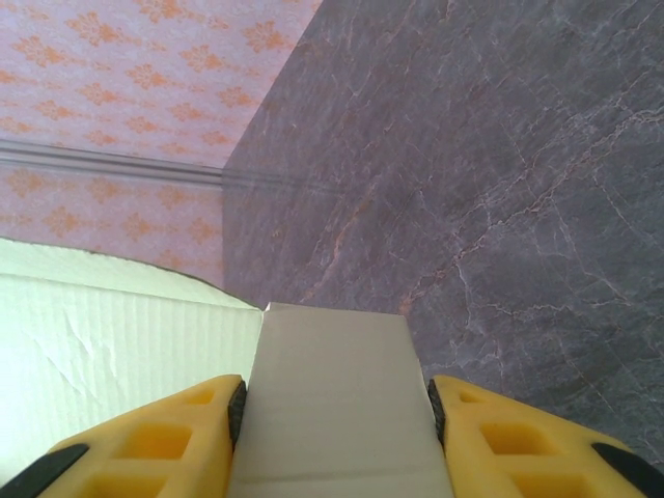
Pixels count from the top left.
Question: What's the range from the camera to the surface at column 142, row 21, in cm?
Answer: In camera coordinates, the surface at column 142, row 21 has a depth of 46.7 centimetres.

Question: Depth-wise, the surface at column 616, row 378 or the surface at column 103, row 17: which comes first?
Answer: In the comparison between the surface at column 616, row 378 and the surface at column 103, row 17, the closer to the camera is the surface at column 616, row 378.

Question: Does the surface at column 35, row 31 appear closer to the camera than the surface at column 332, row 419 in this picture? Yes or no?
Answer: No

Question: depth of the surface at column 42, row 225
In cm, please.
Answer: The picture puts the surface at column 42, row 225 at a depth of 72.4 centimetres.

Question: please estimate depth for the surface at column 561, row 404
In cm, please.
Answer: The estimated depth of the surface at column 561, row 404 from the camera is 18.9 centimetres.

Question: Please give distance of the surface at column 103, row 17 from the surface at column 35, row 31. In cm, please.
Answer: distance from the surface at column 103, row 17 to the surface at column 35, row 31 is roughly 8.9 centimetres

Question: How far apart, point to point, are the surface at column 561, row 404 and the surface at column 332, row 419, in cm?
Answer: The estimated distance from the surface at column 332, row 419 to the surface at column 561, row 404 is 15.7 centimetres.

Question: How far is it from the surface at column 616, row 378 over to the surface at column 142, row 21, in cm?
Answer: Taking depth into account, the surface at column 616, row 378 and the surface at column 142, row 21 are 55.4 centimetres apart.

